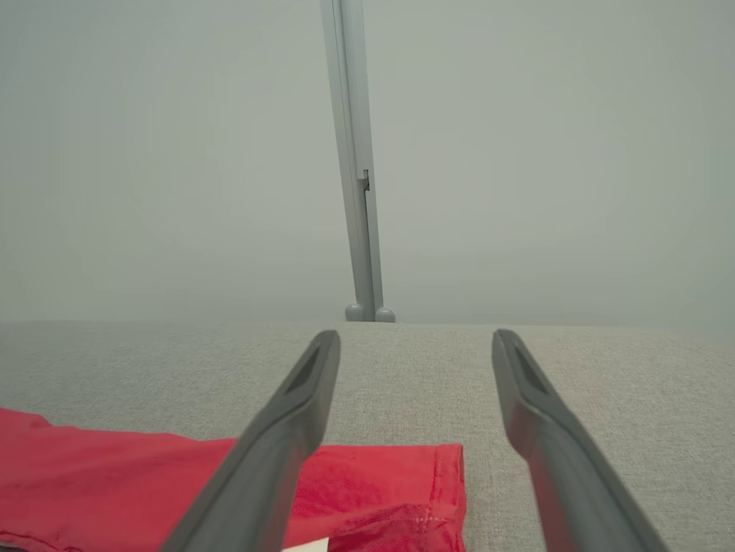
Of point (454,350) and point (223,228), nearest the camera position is point (454,350).
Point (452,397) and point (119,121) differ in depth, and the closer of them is point (452,397).
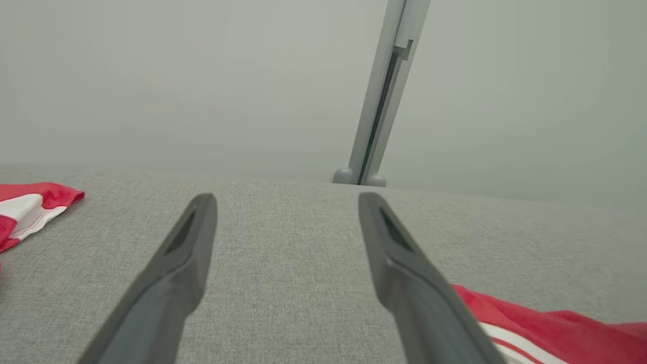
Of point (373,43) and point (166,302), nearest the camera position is point (166,302).
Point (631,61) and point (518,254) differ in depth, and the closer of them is point (518,254).
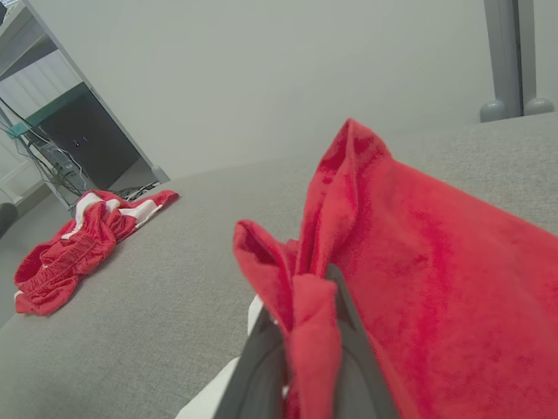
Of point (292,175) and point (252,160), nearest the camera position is point (292,175).
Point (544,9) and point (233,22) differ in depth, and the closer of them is point (544,9).
